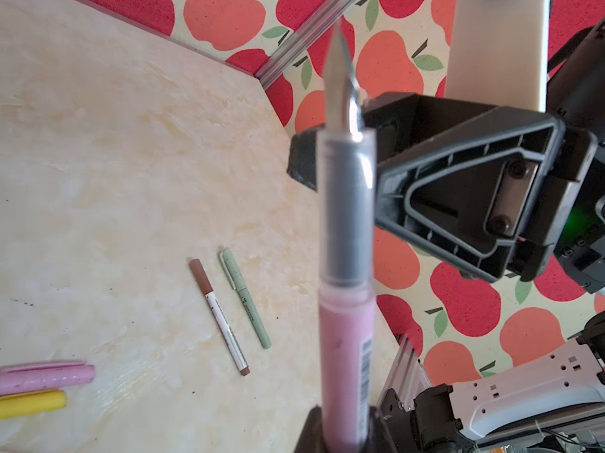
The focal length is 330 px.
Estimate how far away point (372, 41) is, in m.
0.761
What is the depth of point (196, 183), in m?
0.466
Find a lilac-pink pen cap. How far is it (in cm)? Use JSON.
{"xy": [51, 374], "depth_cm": 23.8}
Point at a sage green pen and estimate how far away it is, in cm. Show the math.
Pixel: (229, 263)
Edges: (222, 249), (265, 349)
Size in the image = √((265 - 222)² + (349 - 249)²) = 109 px
Physical size ≈ 13.6 cm
Distance = focal length · physical size / size in the image = 330 · 13.6 / 109 = 41.2 cm
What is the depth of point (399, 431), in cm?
52.1
